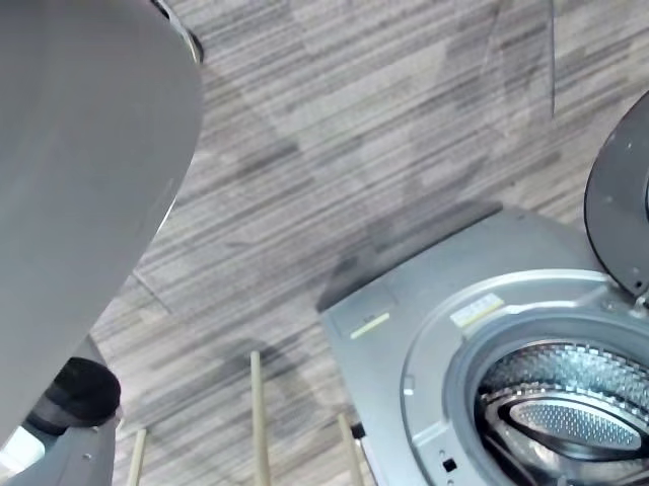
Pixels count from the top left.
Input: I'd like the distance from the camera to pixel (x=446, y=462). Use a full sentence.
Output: In this image, the depth of pixel (x=446, y=462) is roughly 445 millimetres.
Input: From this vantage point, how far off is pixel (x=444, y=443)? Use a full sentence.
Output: The distance from the camera to pixel (x=444, y=443) is 460 millimetres.
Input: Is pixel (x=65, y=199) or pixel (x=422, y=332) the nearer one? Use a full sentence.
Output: Looking at pixel (x=65, y=199) and pixel (x=422, y=332), what sits nearer the lens is pixel (x=65, y=199).
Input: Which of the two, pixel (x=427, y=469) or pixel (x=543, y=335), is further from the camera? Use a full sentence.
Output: From the camera's viewpoint, the farther of pixel (x=427, y=469) and pixel (x=543, y=335) is pixel (x=543, y=335).
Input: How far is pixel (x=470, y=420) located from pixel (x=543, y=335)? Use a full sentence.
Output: The vector from pixel (x=470, y=420) to pixel (x=543, y=335) has a length of 222 millimetres.
